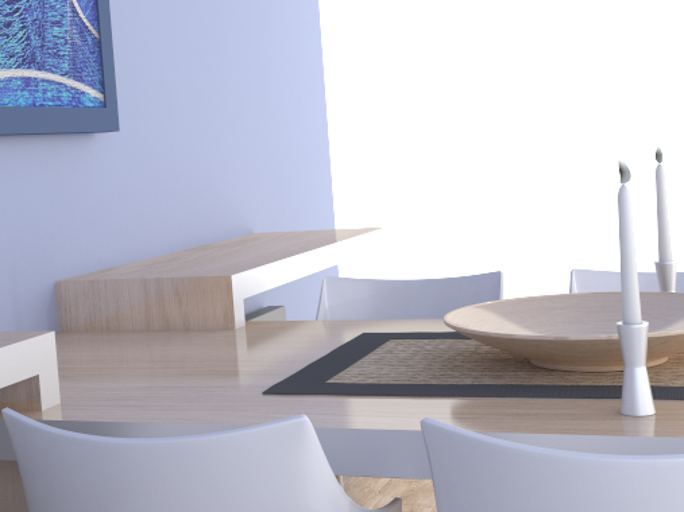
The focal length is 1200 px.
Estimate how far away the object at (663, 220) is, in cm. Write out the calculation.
Endpoints: (661, 150), (662, 292)
Physical size ≈ 27.3 cm
Apparent size = √((662 - 661)² + (292 - 150)²) = 142 px
Depth = focal length · physical size / apparent size = 1200 · 27.3 / 142 = 230.7 cm
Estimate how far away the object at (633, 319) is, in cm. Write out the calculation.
Endpoints: (623, 162), (634, 417)
Physical size ≈ 34.6 cm
Apparent size = √((634 - 623)² + (417 - 162)²) = 255 px
Depth = focal length · physical size / apparent size = 1200 · 34.6 / 255 = 162.8 cm
